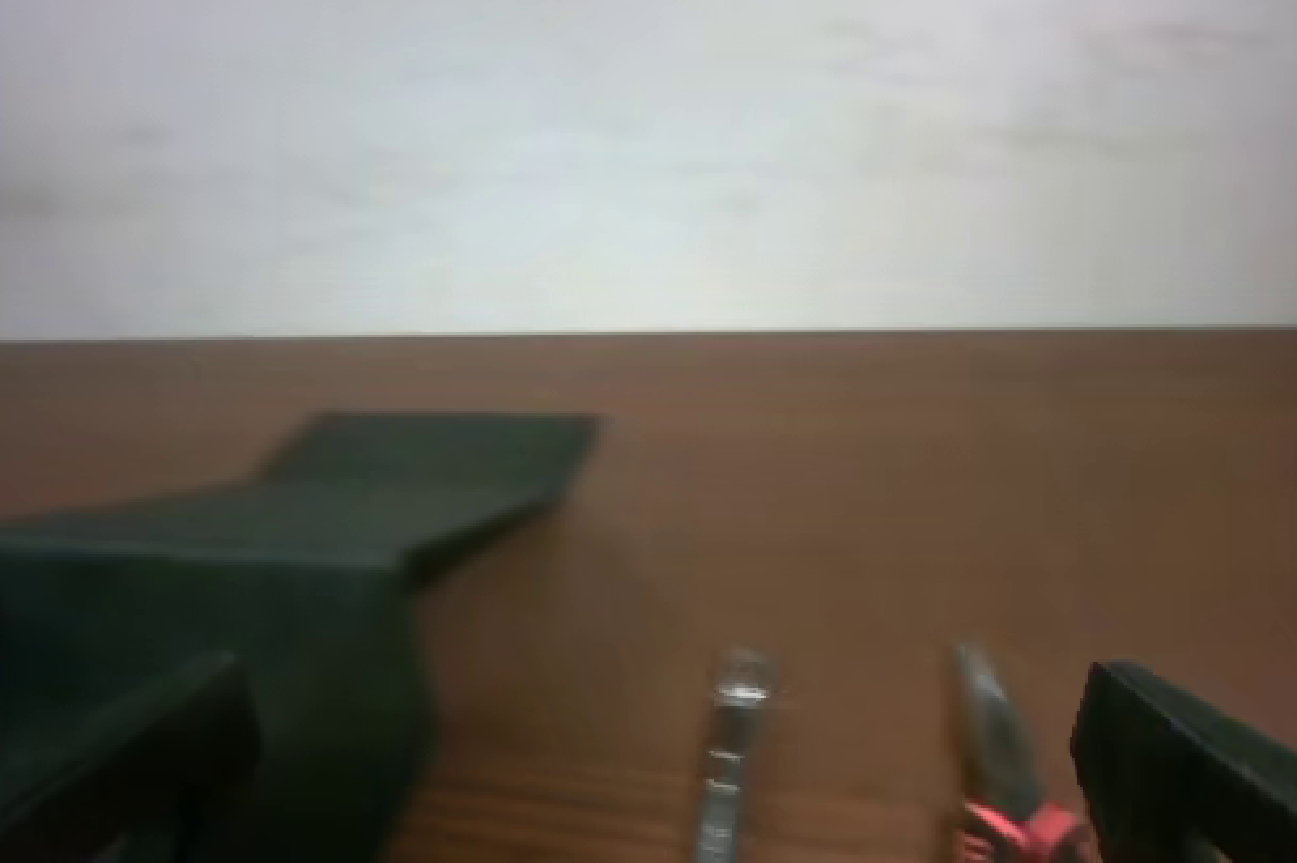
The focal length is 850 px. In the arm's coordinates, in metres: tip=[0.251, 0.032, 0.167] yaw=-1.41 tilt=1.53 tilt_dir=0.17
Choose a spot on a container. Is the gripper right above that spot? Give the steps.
Container: at (228, 576)
Spot straight below the gripper: below the picture
Gap right in the picture ≈ -0.168 m
Gap up in the picture ≈ 0.168 m
Picture right, in the arm's axes = (cos(yaw), sin(yaw)) = (cos(-1.41), sin(-1.41)) = (0.160, -0.987)
Picture up, in the arm's axes = (-sin(yaw), cos(yaw)) = (0.987, 0.160)
Move = gap right × picture right + gap up × picture up = -0.168 × (0.160, -0.987) + 0.168 × (0.987, 0.160) = (0.139, 0.193) m
Target = tip + move = (0.251, 0.032) + (0.139, 0.193) = (0.390, 0.225) m
Distance to move = √(0.139² + 0.193²) = 0.238 m
Lined up (within 0.02 m)? 0.238 ≥ 0.02, so no
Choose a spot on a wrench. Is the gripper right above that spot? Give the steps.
Wrench: at (733, 738)
Spot straight below the gripper: below the picture
Gap right in the picture ≈ 0.007 m
Gap up in the picture ≈ 0.149 m
Picture right, in the arm's axes = (cos(yaw), sin(yaw)) = (cos(-1.41), sin(-1.41)) = (0.160, -0.987)
Picture up, in the arm's axes = (-sin(yaw), cos(yaw)) = (0.987, 0.160)
Move = gap right × picture right + gap up × picture up = 0.007 × (0.160, -0.987) + 0.149 × (0.987, 0.160) = (0.148, 0.017) m
Target = tip + move = (0.251, 0.032) + (0.148, 0.017) = (0.399, 0.049) m
Distance to move = √(0.148² + 0.017²) = 0.149 m
Lined up (within 0.02 m)? 0.149 ≥ 0.02, so no
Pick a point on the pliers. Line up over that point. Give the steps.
Pliers: at (997, 754)
Spot straight below the gripper: below the picture
Gap right in the picture ≈ 0.093 m
Gap up in the picture ≈ 0.125 m
Picture right, in the arm's axes = (cos(yaw), sin(yaw)) = (cos(-1.41), sin(-1.41)) = (0.160, -0.987)
Picture up, in the arm's axes = (-sin(yaw), cos(yaw)) = (0.987, 0.160)
Move = gap right × picture right + gap up × picture up = 0.093 × (0.160, -0.987) + 0.125 × (0.987, 0.160) = (0.138, -0.072) m
Target = tip + move = (0.251, 0.032) + (0.138, -0.072) = (0.389, -0.040) m
Distance to move = √(0.138² + (-0.072)²) = 0.156 m
Lined up already (within 0.02 m)? 0.156 ≥ 0.02, so no
